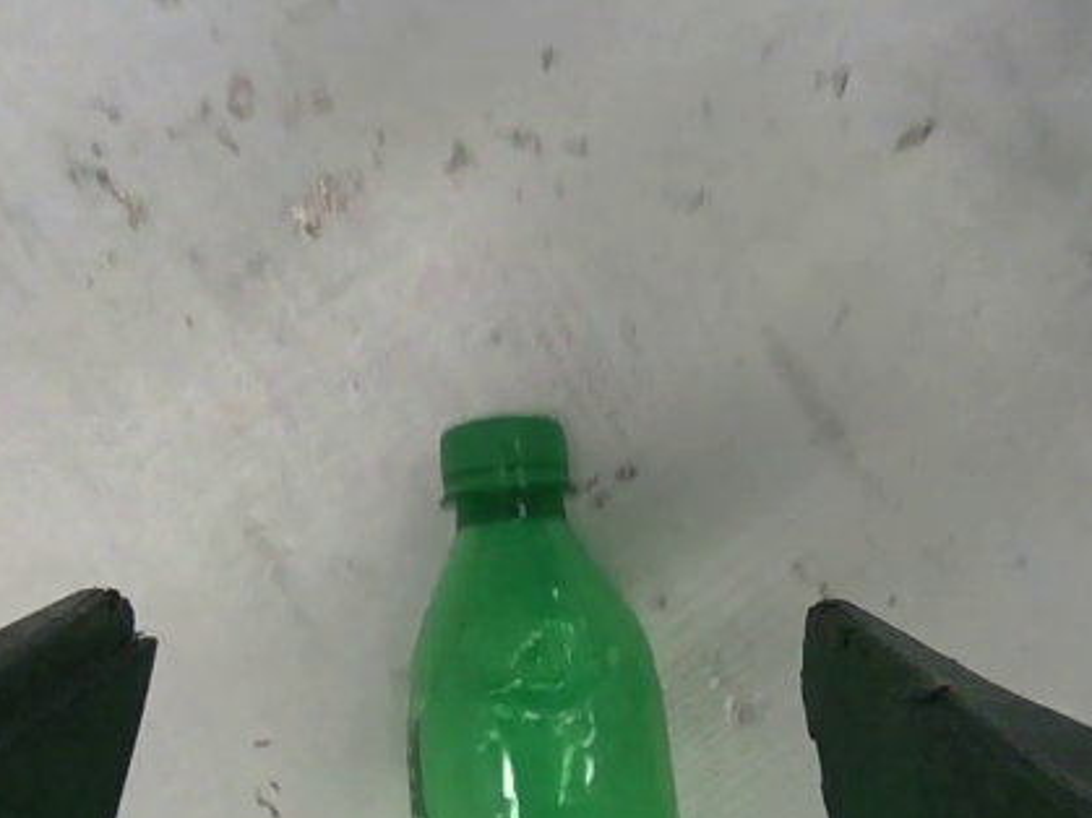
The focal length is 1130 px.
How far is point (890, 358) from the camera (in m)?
0.281
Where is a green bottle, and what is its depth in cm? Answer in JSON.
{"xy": [546, 816], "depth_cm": 23.4}
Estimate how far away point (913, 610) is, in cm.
28.6
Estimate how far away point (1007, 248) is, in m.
0.279
